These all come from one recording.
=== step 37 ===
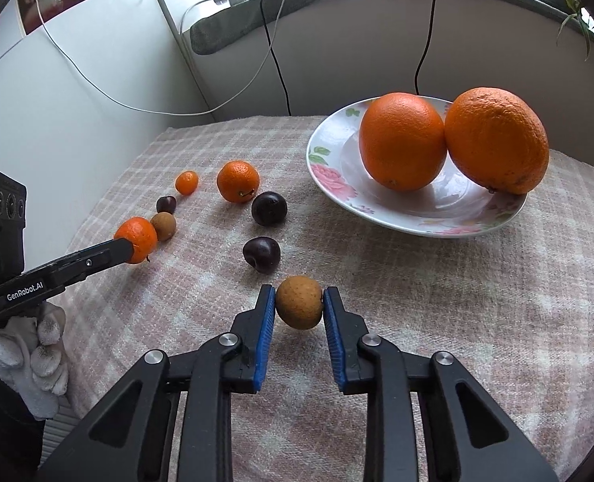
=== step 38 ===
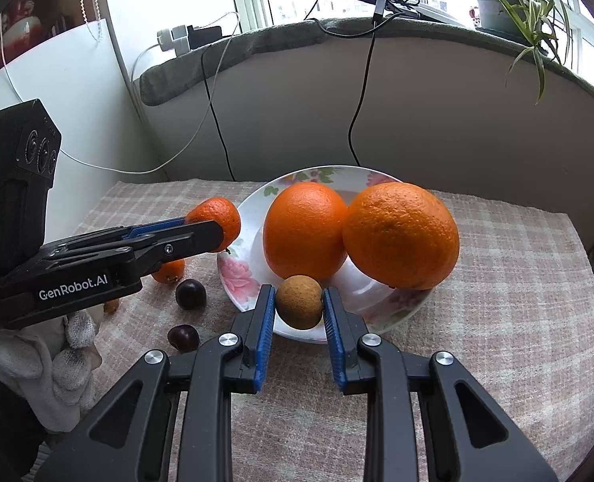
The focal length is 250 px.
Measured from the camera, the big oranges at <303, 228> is 15.1 cm away.
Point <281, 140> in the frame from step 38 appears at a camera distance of 39.2 cm.
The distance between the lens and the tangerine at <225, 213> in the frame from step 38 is 15.5 cm.
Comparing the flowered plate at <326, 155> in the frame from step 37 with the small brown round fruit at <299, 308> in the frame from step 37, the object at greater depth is the flowered plate.
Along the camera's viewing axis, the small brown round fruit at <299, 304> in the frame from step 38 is 11.0 cm out.
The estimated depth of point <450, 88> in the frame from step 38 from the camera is 24.3 cm.
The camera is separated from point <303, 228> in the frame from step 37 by 18.1 cm.
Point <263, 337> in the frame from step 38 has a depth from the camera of 8.3 cm.
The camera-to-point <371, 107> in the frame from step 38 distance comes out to 30.8 cm.
